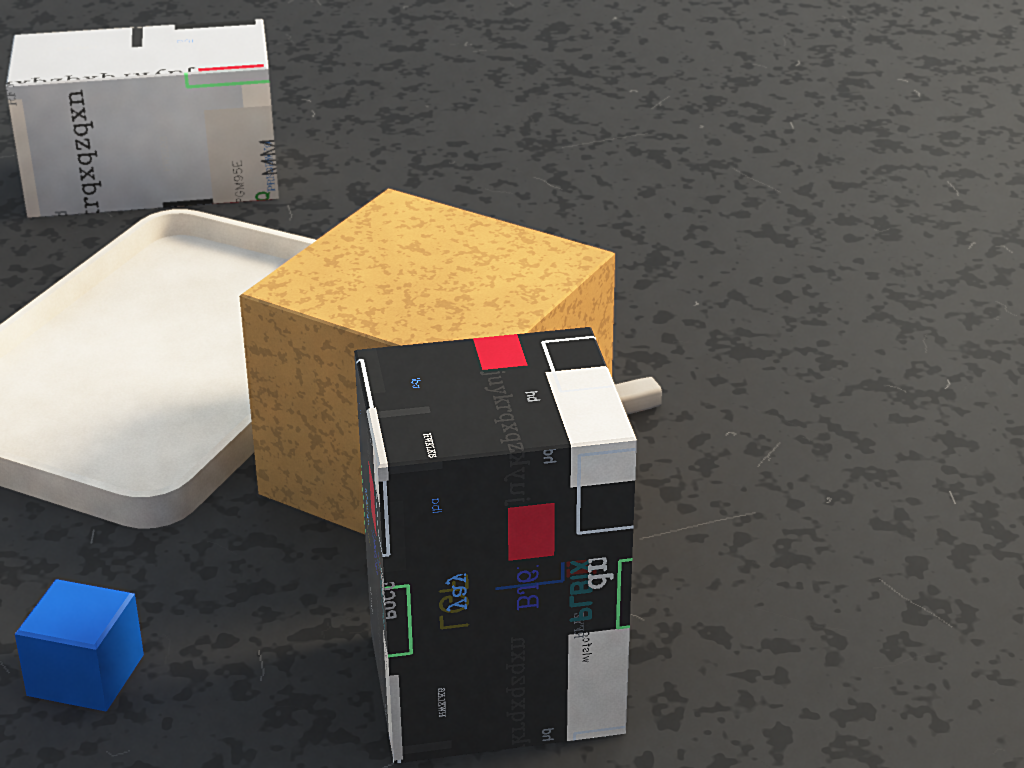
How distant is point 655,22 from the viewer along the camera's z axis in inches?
44.58

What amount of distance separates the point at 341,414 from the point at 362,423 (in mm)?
93

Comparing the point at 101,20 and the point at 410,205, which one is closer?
the point at 410,205

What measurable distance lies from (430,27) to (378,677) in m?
0.56

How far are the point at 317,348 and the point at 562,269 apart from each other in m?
0.10

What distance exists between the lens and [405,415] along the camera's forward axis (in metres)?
0.58

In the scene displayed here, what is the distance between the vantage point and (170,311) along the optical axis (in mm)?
854

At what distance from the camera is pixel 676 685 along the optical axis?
653 millimetres

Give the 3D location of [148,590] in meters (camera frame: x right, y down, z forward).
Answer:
(-0.132, 0.075, 0.697)

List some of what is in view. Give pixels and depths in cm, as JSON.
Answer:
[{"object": "box", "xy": [497, 540], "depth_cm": 57.9}, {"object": "tray", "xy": [137, 371], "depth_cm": 81.3}]

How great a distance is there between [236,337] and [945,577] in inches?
12.72

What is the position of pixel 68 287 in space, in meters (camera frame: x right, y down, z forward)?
(-0.198, -0.043, 0.855)

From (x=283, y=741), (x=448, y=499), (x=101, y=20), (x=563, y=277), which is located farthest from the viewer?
(x=101, y=20)

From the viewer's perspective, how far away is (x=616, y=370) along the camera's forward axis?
818 millimetres

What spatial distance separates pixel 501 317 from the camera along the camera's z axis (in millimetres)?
680

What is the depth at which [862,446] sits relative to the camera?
77.0cm

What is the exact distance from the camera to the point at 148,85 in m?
0.91

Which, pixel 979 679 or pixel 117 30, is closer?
pixel 979 679
